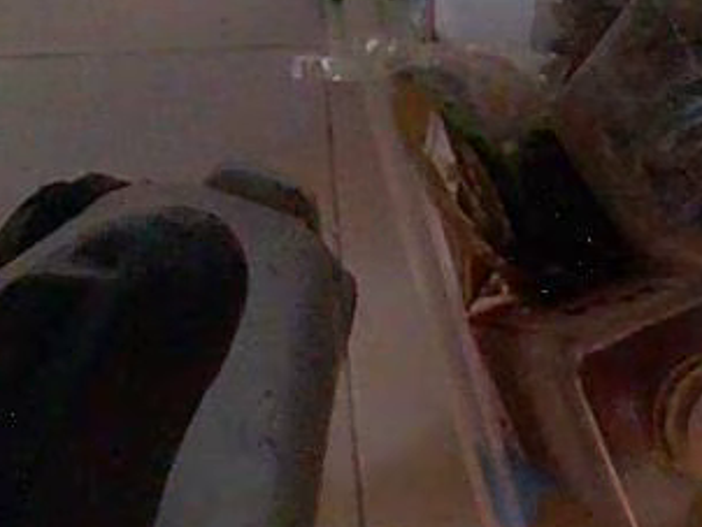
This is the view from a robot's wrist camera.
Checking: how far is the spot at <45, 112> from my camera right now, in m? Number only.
0.511
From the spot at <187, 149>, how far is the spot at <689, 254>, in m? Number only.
0.318
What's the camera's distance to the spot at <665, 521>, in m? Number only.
0.233
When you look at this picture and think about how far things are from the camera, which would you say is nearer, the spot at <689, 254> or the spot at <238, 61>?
spot at <689, 254>
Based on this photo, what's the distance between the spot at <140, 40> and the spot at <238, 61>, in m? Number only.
0.052
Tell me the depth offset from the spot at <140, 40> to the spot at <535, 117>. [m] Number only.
-0.205
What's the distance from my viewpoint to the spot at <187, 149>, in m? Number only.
0.516
